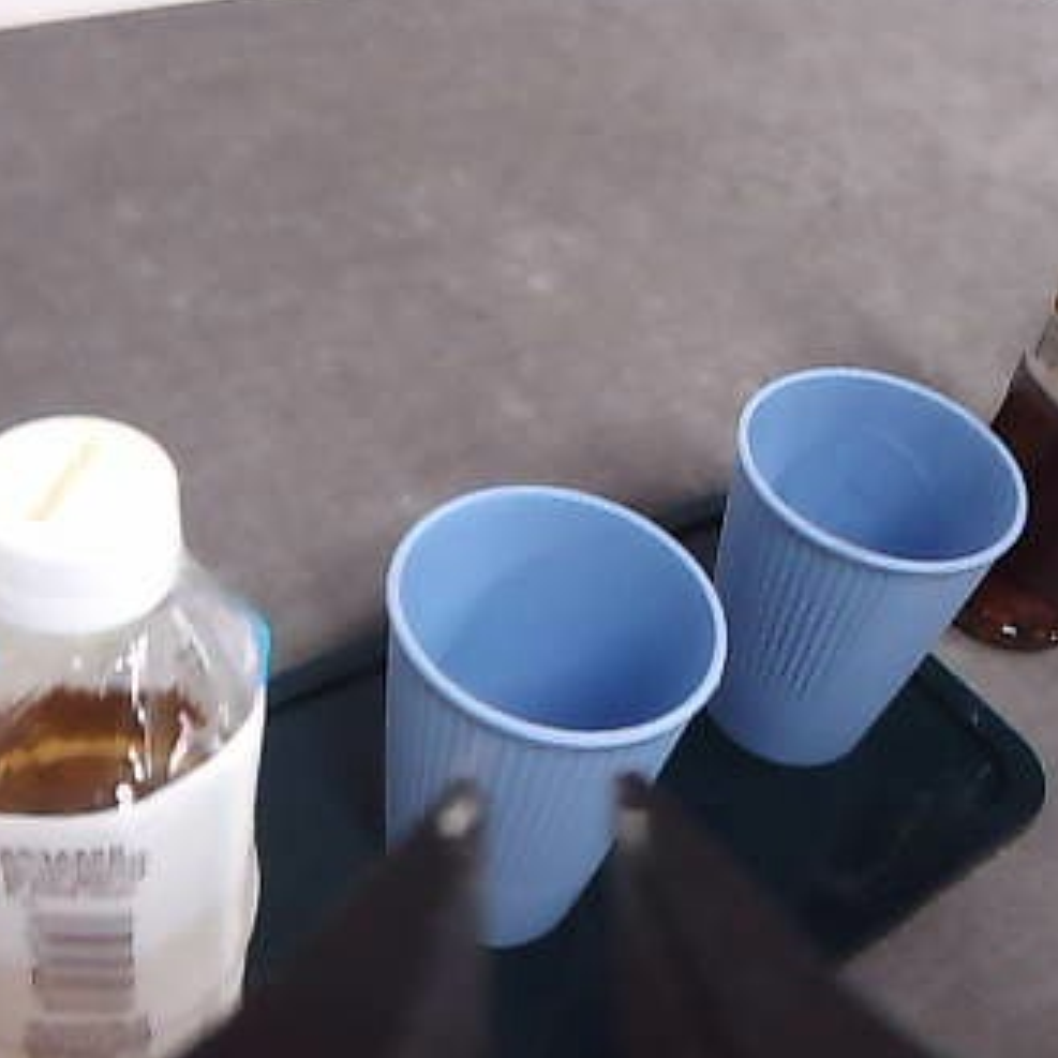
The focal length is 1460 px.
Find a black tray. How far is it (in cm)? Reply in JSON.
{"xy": [853, 840], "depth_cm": 44.6}
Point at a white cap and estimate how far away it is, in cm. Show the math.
Location: (72, 535)
Edge pixels: (69, 419), (69, 631)
Apparent span = 631 - 419 = 212 px
Actual span ≈ 3.1 cm
Distance = focal length * actual span / apparent span = 1460 * 3.1 / 212 = 21.3 cm
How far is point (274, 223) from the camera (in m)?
0.635
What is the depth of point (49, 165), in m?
0.634
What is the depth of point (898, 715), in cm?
48.7
